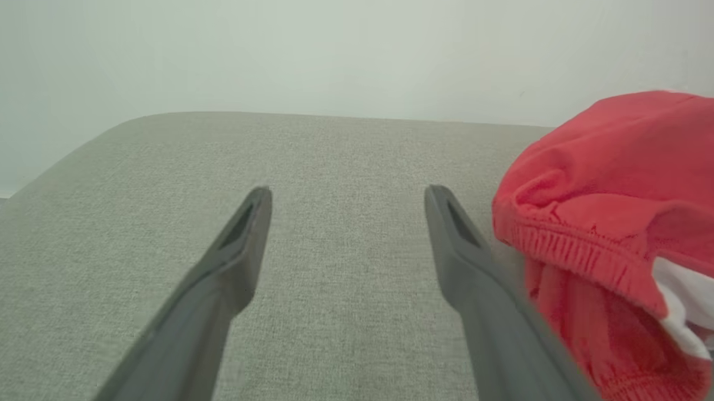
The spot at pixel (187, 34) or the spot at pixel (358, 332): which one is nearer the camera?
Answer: spot at pixel (358, 332)
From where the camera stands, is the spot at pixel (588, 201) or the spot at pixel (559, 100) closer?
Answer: spot at pixel (588, 201)
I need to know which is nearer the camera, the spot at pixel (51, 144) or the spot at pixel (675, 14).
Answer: spot at pixel (675, 14)
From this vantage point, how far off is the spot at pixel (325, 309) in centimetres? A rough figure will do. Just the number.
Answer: 23
